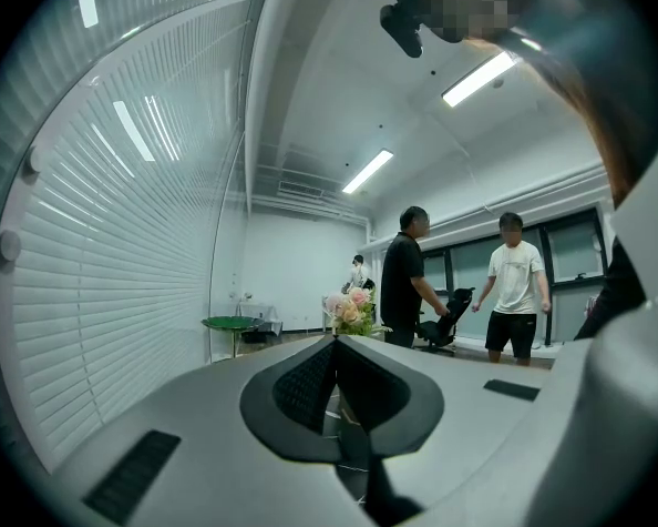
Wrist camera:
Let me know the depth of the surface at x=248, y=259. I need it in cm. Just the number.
322.7
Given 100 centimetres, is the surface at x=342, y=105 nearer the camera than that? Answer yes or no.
No.
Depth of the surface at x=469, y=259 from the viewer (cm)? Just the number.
246.2
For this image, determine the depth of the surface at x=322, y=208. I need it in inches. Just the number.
140.9
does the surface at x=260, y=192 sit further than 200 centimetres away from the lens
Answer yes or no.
Yes.
